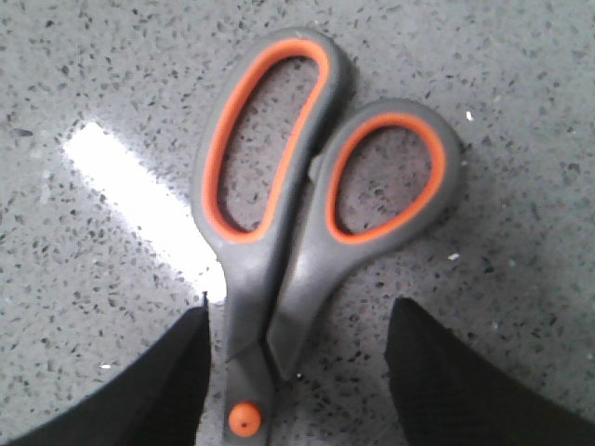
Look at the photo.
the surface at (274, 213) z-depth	14 cm
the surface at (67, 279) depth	15 cm
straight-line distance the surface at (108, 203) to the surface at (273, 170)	6 cm
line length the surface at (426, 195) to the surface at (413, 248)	2 cm
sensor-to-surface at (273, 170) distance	15 cm
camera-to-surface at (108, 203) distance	15 cm
